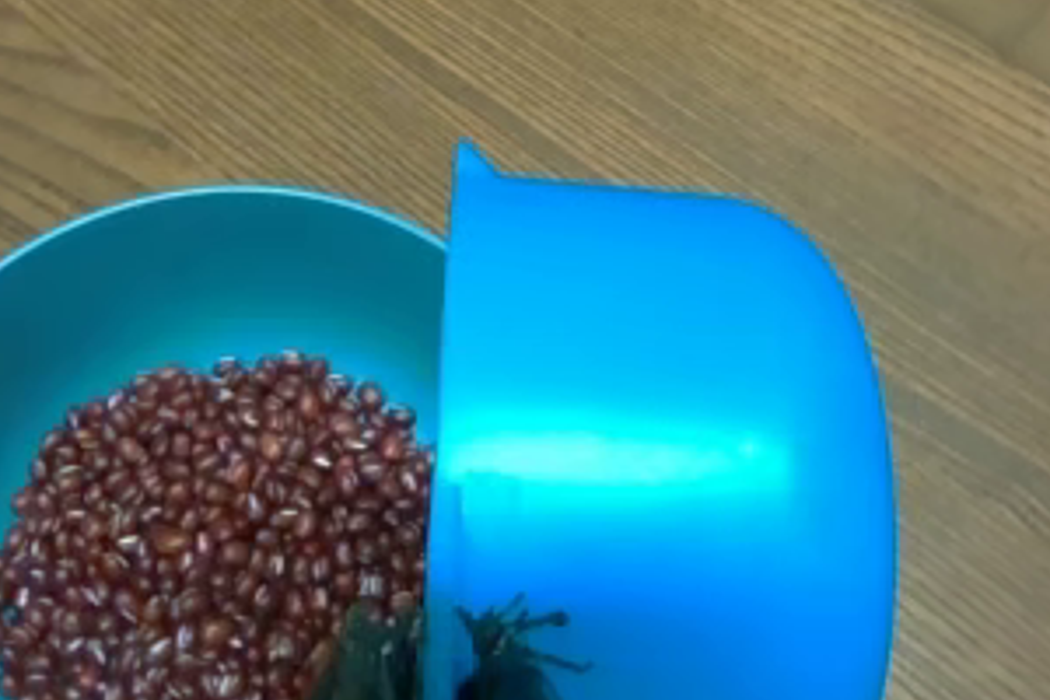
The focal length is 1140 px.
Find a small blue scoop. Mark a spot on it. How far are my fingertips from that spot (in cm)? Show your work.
Where the fingertips would meet: at (461, 687), depth: about 9.5 cm
Small blue scoop: at (663, 474), depth: about 10.4 cm
Forward = object depth - fingertip depth = 10.4 - 9.5 = 0.9 cm
Right of the fingertips: about 1.8 cm
Down from the fingertips: about -1.6 cm
Straight-line distance = sqrt(forward^2 + right^2 + down^2) = sqrt(0.9^2 + 1.8^2 + (-1.6)^2) = 2.6 cm
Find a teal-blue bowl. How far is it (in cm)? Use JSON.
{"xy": [187, 278], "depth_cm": 29.6}
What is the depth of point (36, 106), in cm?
40.3
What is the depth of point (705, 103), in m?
0.434
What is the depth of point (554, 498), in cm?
10.2
